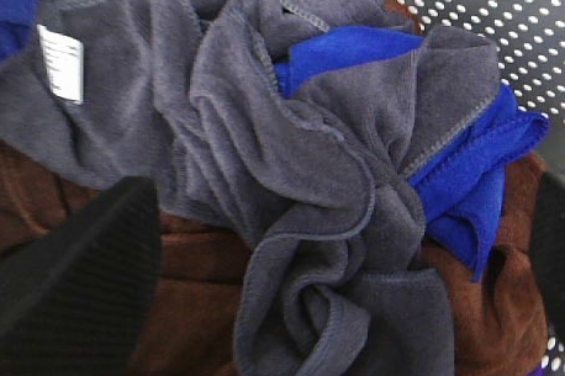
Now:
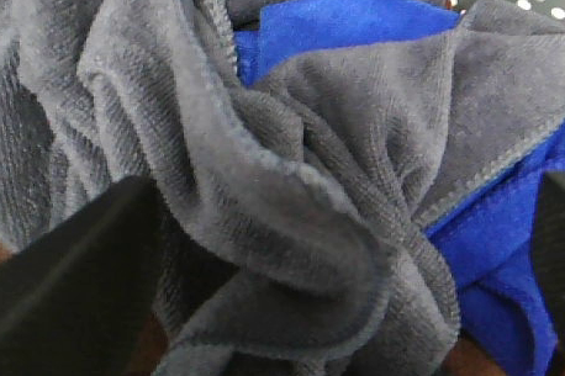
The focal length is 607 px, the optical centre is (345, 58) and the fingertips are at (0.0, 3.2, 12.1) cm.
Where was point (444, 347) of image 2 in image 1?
[416, 238]
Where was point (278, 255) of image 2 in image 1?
[314, 188]
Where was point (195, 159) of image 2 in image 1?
[262, 141]
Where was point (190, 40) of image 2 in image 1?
[257, 72]
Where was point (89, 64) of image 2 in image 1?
[196, 92]
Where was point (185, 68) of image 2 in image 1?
[254, 88]
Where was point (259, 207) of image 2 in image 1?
[301, 160]
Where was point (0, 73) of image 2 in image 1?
[142, 102]
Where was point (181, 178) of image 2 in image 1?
[255, 152]
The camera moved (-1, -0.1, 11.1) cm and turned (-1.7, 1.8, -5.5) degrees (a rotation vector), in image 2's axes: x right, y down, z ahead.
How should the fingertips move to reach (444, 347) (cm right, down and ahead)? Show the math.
Same point in image 1: (416, 238)
Lens distortion: small
With the camera's turn undone = (416, 238) rotated by (1.7, -1.8, 5.5) degrees = (380, 223)
Disparity in y = 223 − 347 = -124 px
Pixels from centre = 223 − 58 = 165 px
Depth = (focal length × move down − pixels from centre × move ahead) ÷ disparity = (607 × (-0.1) − 165 × 11.1) ÷ (-124) = (-60.7 − 1831.5) ÷ (-124) = -1892.2 ÷ (-124) = 15.3 cm
Right of the camera = (x − centre x) × depth ÷ focal length = (444 − 345) × 15.3 ÷ 607 = 2.5 cm
Down from the camera = (y − centre y) × depth ÷ focal length = (347 − 58) × 15.3 ÷ 607 = 7.3 cm
Offset = (right, down, depth) − fingertips = (2.5, 7.3, 15.3) − (0.0, 3.2, 12.1) = (2.5, 4.1, 3.2) cm
Between the fingers? no
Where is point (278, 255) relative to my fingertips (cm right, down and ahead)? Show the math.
Same point in image 1: (314, 188)
Lens distortion: small
With the camera's turn undone = (314, 188) rotated by (1.7, -1.8, 5.5) degrees = (284, 165)
Disparity in y = 165 − 255 = -90 px
Pixels from centre = 165 − 58 = 107 px
Depth = (focal length × move down − pixels from centre × move ahead) ÷ disparity = (607 × (-0.1) − 107 × 11.1) ÷ (-90) = (-60.7 − 1187.7) ÷ (-90) = -1248.4 ÷ (-90) = 13.9 cm
Right of the camera = (x − centre x) × depth ÷ focal length = (278 − 345) × 13.9 ÷ 607 = -1.5 cm
Down from the camera = (y − centre y) × depth ÷ focal length = (255 − 58) × 13.9 ÷ 607 = 4.5 cm
Offset = (right, down, depth) − fingertips = (-1.5, 4.5, 13.9) − (0.0, 3.2, 12.1) = (-1.5, 1.3, 1.8) cm
Between the fingers? no
